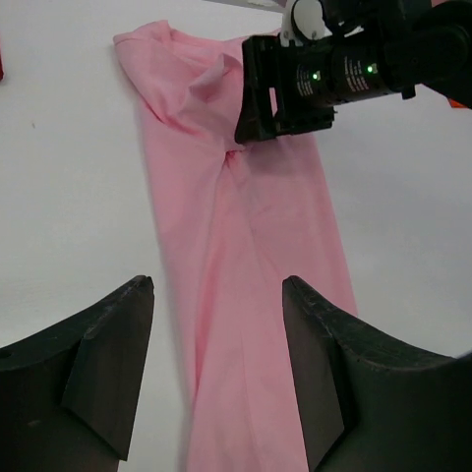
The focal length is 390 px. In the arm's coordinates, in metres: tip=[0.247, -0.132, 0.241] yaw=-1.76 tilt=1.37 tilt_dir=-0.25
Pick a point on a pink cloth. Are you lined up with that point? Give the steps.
Pink cloth: pixel (245, 215)
Where the gripper would land if lowered vertically: (153, 370)
Offset right in the picture ≈ 0.085 m
Offset up in the picture ≈ 0.168 m
Picture right, in the arm's axes = (cos(yaw), sin(yaw)) = (cos(-1.76), sin(-1.76)) = (-0.188, -0.982)
Picture up, in the arm's axes = (-sin(yaw), cos(yaw)) = (0.982, -0.188)
Move = offset right × picture right + offset up × picture up = 0.085 × (-0.188, -0.982) + 0.168 × (0.982, -0.188) = (0.149, -0.115) m
Target = tip + move = (0.247, -0.132) + (0.149, -0.115) = (0.396, -0.247) m
Distance to move = √(0.149² + (-0.115)²) = 0.188 m
Lined up (within 0.02 m)? 0.188 ≥ 0.02, so no
